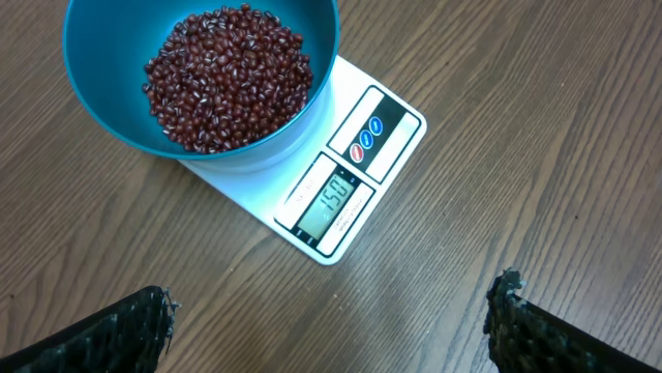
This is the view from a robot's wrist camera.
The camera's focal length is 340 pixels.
The approach depth from the fingertips to the scale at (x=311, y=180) is about 17.4 centimeters.
The side offset from the fingertips to the scale works out to 1.6 centimeters to the left.
Taken left-right from the claw, the bowl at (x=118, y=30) is located 14.9 centimeters to the left.
Depth-wise, along the approach, the display at (x=323, y=211) lies in front of the fingers by 16.2 centimeters.
In the end effector frame, the vertical misalignment between the approach axis and the bowl is 6.8 centimeters up.
